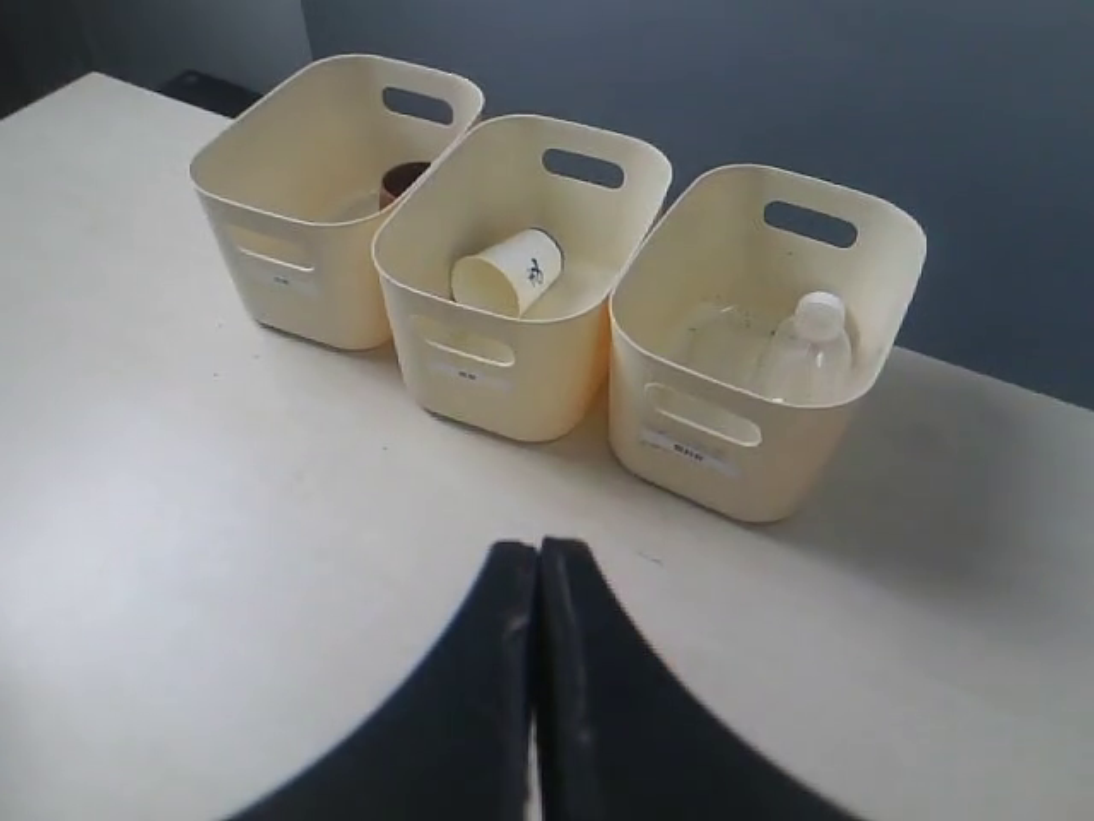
To fit around the white cap seen at (823, 315), the fingers should spread 36 millimeters.
The estimated depth of the white cap seen at (823, 315) from the camera is 619 millimeters.
The paper cup seen at (503, 281) appears at a camera distance of 698 millimeters.
